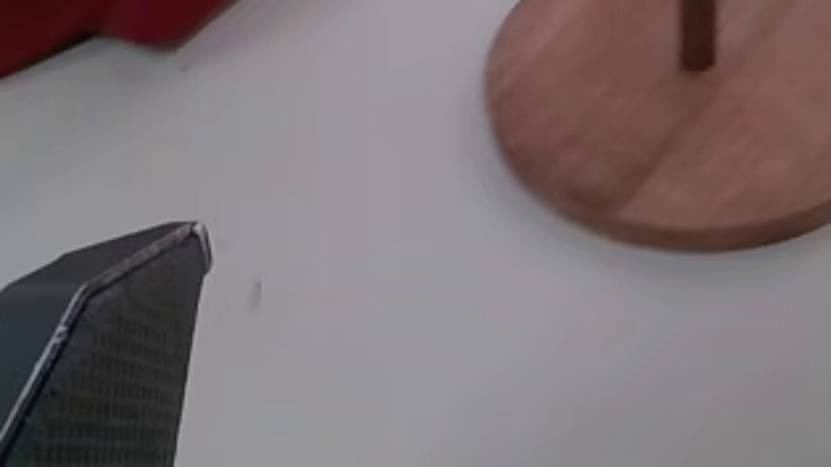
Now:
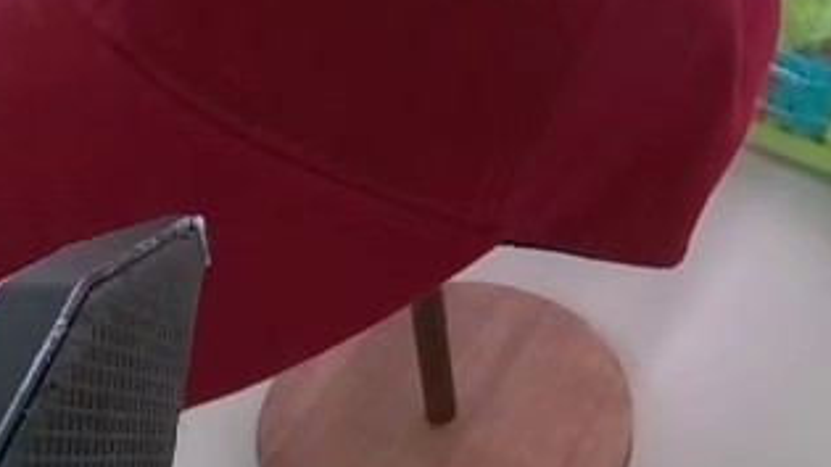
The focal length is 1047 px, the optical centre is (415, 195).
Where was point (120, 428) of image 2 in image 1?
on the gripper
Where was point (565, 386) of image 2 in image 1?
out of view
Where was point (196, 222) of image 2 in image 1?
on the gripper
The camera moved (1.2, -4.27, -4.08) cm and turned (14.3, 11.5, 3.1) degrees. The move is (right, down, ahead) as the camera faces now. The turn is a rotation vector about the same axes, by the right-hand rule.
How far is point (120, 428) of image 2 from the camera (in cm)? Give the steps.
Same point in image 1: it moves with the camera, so can't triangulate
Depth: about 7.9 cm
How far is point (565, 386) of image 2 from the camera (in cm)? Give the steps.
Same point in image 1: out of view, so can't triangulate
Depth: about 40.5 cm
